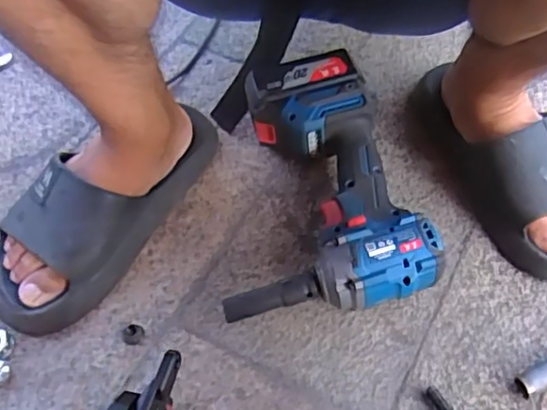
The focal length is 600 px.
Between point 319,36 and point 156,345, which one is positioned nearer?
point 156,345

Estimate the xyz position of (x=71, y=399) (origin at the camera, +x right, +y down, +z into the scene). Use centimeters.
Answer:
(-16.1, 15.6, 49.8)

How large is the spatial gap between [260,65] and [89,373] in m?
0.310

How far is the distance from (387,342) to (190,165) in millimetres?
258

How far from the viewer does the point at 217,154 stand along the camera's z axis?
61.7 centimetres

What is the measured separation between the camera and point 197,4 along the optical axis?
1.607 ft

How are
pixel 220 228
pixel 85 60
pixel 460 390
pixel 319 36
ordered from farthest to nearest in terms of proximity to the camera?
pixel 319 36, pixel 220 228, pixel 460 390, pixel 85 60

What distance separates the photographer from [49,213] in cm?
52.5

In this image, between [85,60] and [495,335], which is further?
[495,335]

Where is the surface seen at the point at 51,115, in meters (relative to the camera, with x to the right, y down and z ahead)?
(-0.236, -0.096, 0.664)

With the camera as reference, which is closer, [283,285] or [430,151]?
[283,285]

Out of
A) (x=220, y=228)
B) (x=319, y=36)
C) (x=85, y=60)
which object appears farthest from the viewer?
(x=319, y=36)

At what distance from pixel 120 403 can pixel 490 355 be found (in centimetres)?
29.0

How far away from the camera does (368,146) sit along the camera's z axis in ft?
1.799

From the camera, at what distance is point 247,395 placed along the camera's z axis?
48.4cm

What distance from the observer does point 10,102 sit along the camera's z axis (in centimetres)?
68.1

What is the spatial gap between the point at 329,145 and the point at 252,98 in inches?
3.42

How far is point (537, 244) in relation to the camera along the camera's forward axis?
50.4 centimetres

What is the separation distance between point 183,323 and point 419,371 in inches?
8.02

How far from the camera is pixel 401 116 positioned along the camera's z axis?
2.054 feet

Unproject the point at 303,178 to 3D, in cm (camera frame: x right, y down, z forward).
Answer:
(3.0, -2.7, 59.1)

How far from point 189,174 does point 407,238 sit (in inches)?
9.16

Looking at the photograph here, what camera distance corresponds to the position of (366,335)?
19.76 inches
